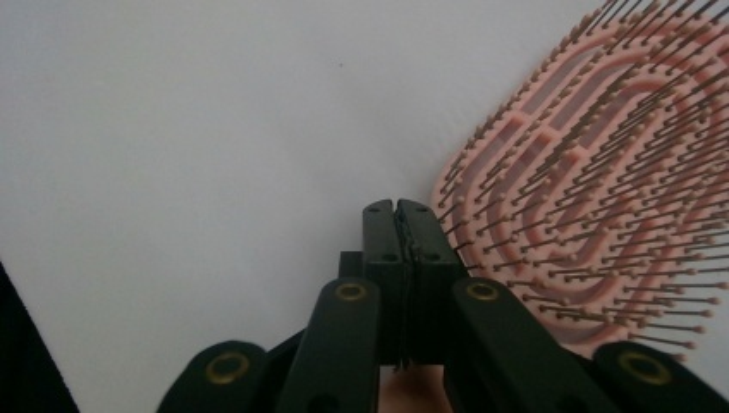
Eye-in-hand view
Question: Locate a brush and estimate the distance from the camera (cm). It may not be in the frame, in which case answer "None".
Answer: 592,191, 12.8 cm

